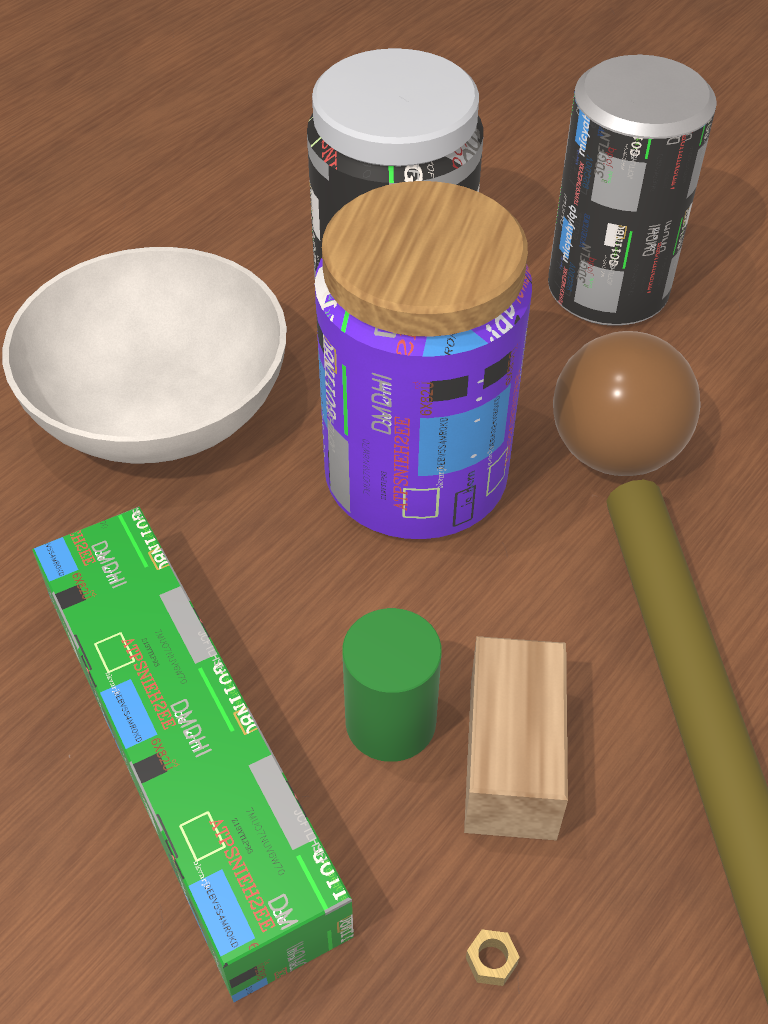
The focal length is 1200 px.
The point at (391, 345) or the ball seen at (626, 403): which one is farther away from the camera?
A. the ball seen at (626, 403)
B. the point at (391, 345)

A

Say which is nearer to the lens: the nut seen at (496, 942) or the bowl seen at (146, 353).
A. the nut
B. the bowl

A

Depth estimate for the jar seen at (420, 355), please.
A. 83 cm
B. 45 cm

B

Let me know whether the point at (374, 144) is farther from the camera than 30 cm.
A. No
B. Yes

B

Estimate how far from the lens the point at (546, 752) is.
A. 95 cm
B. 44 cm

B

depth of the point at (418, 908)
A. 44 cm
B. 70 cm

A

